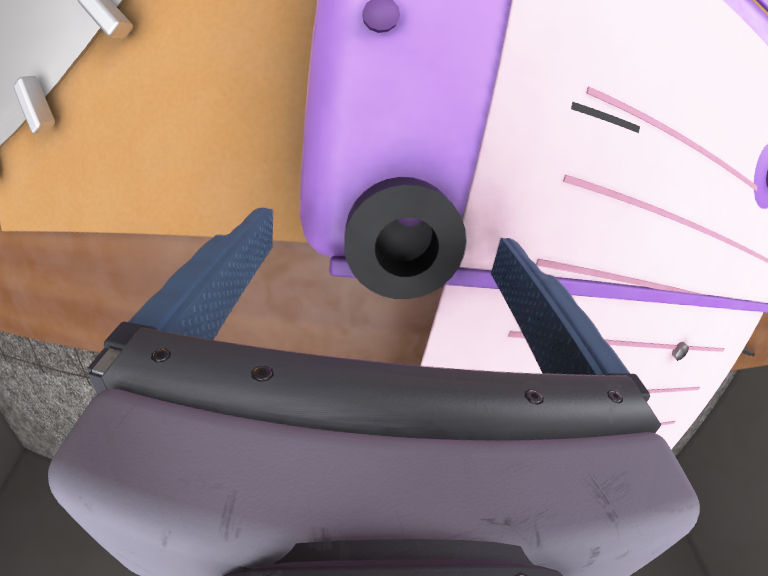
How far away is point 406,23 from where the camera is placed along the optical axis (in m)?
0.167

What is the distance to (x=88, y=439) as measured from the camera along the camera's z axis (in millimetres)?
46

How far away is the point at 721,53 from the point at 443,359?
340 mm

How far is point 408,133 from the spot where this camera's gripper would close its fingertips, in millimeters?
63

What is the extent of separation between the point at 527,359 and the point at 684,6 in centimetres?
30.7

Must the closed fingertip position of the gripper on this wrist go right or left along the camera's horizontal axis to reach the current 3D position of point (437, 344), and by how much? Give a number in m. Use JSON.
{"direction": "right", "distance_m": 0.038}

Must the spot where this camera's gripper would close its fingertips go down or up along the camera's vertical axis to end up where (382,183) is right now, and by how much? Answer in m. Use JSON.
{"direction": "up", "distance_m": 0.033}

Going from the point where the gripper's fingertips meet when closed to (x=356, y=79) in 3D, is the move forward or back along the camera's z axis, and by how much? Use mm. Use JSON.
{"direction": "back", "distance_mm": 25}

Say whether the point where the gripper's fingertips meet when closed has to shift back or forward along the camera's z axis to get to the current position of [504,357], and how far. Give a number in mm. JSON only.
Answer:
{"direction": "forward", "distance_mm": 71}

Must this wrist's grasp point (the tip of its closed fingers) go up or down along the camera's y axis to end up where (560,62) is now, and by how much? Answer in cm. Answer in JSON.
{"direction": "up", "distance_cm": 10.7}

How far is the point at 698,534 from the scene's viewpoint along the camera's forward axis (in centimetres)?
157.6

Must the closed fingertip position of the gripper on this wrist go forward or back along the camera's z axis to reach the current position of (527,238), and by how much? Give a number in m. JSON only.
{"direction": "forward", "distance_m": 0.023}

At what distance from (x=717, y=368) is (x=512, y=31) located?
453mm

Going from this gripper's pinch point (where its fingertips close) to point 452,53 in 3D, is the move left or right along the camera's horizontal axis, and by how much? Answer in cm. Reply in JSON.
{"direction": "right", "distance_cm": 3.7}

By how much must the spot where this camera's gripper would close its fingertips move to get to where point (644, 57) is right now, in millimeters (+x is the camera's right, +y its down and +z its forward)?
(171, -126, -38)

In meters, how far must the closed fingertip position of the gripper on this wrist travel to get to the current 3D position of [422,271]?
0.028

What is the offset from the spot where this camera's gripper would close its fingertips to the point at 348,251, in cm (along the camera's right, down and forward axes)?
(-2.1, 0.6, 0.0)

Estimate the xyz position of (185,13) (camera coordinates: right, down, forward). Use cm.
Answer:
(-15.5, -21.4, 20.4)

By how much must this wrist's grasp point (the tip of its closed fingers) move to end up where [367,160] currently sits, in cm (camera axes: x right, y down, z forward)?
(-1.1, -4.7, -0.2)

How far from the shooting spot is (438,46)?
174 mm
